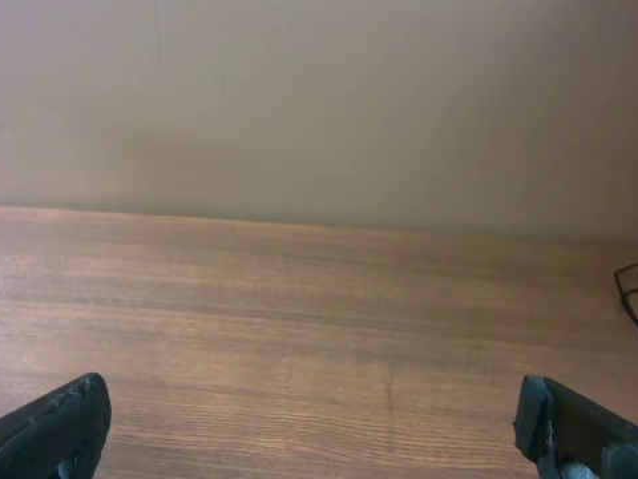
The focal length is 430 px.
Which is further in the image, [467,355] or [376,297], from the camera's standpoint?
[376,297]

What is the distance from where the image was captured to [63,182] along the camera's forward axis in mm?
633

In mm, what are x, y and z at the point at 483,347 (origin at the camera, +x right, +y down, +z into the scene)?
(153, 101, 400)

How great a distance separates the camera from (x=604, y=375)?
0.373m

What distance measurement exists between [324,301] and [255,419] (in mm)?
166

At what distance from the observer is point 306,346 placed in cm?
39.0

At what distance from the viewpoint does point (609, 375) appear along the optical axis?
37.3 centimetres

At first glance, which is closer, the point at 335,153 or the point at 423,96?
the point at 423,96

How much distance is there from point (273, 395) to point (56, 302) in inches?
9.94

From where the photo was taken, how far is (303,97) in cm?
57.2

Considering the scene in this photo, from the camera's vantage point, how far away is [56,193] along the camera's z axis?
0.639 meters

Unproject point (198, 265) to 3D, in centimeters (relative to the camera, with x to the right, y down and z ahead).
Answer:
(-14.2, 3.1, 51.2)

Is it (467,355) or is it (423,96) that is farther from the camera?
(423,96)

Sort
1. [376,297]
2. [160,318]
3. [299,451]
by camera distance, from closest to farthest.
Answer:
[299,451]
[160,318]
[376,297]

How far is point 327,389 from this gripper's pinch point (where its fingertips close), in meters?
0.266

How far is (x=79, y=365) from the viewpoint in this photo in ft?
1.167

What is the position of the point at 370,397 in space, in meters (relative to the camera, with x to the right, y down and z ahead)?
(0.040, 0.124, 0.340)

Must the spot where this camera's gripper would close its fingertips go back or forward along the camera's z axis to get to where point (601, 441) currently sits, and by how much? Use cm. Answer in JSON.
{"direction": "back", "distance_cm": 2.4}

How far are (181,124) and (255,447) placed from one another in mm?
447

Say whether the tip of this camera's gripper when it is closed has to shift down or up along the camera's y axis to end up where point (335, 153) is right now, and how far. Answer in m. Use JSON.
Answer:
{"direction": "up", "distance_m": 0.154}

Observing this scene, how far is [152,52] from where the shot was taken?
554 mm

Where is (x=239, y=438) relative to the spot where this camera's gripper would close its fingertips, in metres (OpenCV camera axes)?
(-0.055, 0.104, 0.205)

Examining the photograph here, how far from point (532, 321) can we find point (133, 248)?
1.539ft

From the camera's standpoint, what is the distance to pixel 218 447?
293 millimetres

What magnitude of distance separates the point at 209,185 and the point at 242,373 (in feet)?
1.129

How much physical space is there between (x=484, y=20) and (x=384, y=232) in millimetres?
296

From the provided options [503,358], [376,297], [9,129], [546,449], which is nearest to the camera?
[546,449]
